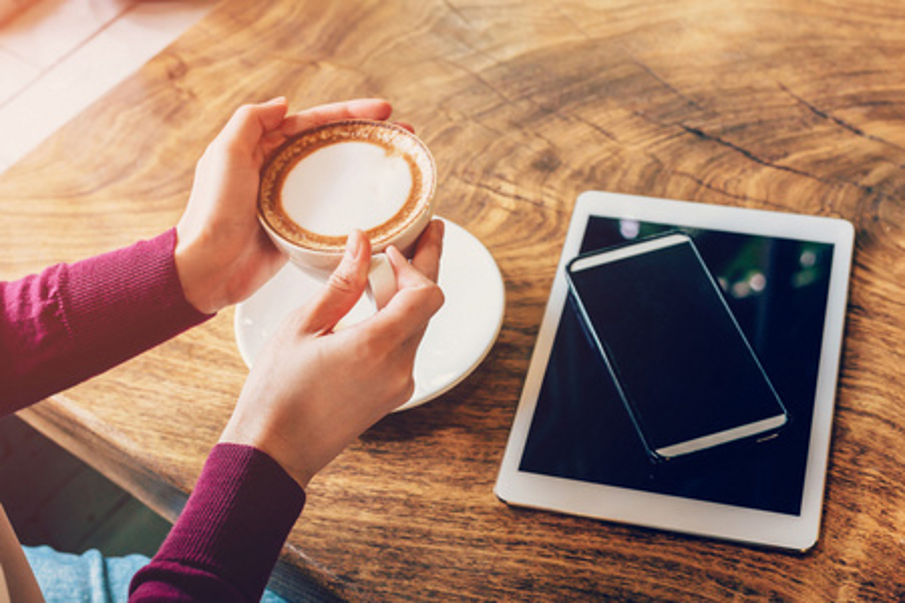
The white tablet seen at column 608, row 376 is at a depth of 68.1 cm.
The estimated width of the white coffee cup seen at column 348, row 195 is 10.2 cm.
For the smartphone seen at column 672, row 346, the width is 7.4 cm.
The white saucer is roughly 15.4 cm across.
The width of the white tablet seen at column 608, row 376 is 17.5 cm.
